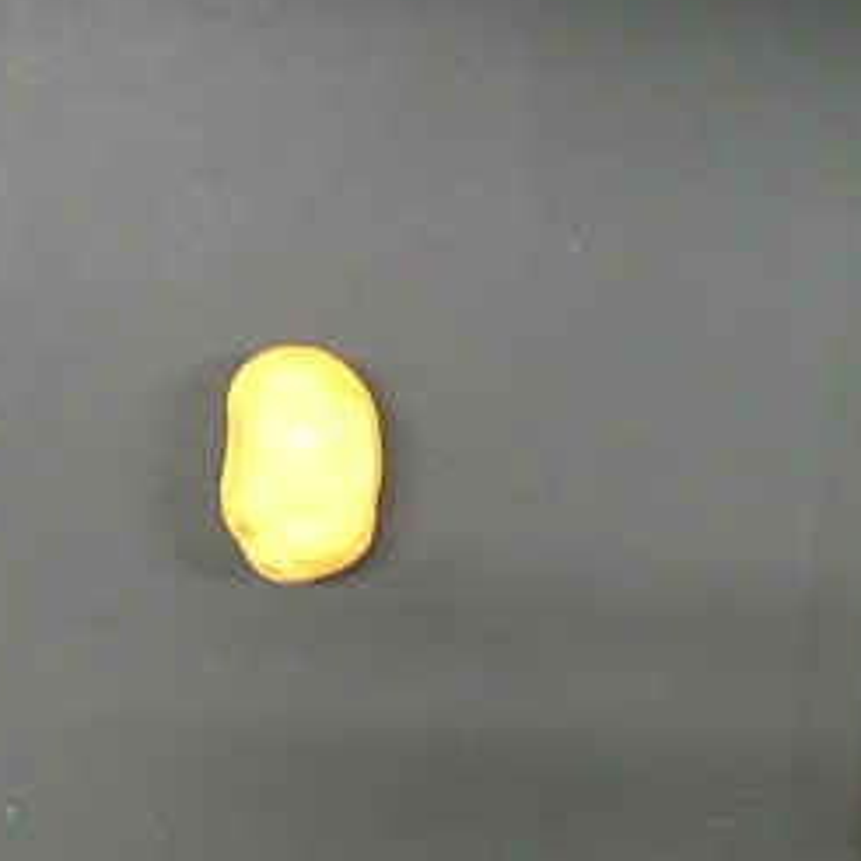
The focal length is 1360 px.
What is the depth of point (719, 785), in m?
0.589
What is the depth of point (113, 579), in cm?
58.4
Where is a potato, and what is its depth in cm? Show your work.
Pixel: (302, 467)
Endpoints: (302, 344), (302, 582)
Size in pixels = 582 - 344 = 238 px
Real size ~ 9.5 cm
Distance = focal length * real size / size in pixels = 1360 * 9.5 / 238 = 54.3 cm
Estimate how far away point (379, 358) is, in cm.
56.9
